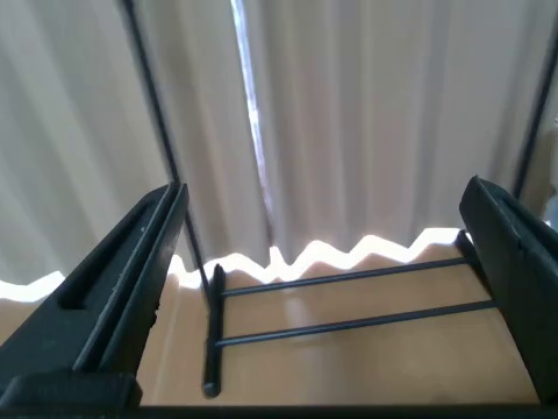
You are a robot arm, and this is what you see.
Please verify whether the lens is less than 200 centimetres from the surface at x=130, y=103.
yes
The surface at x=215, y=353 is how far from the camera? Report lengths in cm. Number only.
92.0
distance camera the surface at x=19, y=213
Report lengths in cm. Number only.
102.8
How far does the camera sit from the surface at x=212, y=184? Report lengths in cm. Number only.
101.7
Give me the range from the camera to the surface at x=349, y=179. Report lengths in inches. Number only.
38.6
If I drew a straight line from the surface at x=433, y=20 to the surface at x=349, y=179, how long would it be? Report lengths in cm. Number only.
40.5
